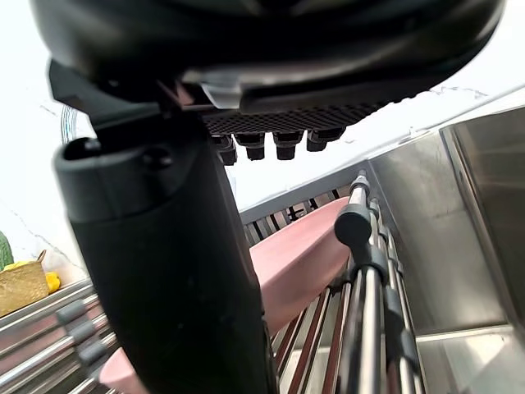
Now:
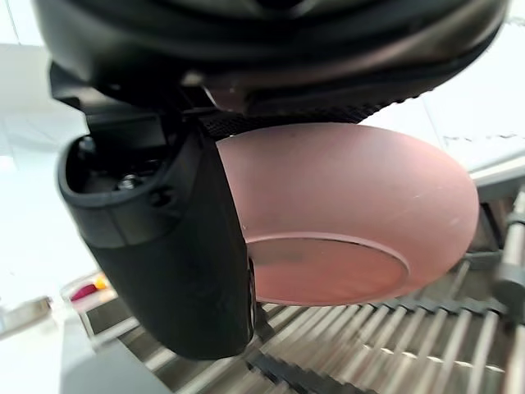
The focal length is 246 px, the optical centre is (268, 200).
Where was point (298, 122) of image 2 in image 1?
moved
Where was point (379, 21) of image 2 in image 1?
on the gripper
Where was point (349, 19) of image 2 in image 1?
on the gripper
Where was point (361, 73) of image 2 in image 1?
on the gripper
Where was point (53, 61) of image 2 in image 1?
on the gripper
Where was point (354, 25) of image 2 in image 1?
on the gripper
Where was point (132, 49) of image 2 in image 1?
on the gripper
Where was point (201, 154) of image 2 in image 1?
on the gripper
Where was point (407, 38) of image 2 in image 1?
on the gripper
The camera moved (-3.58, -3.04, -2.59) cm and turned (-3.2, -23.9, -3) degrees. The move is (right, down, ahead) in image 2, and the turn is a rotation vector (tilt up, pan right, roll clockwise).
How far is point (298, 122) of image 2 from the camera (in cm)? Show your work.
Same point in image 1: it moved, so can't triangulate
Estimated depth: about 9.1 cm
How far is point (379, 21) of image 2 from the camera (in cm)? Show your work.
Same point in image 1: it moves with the camera, so can't triangulate
Estimated depth: about 4.2 cm
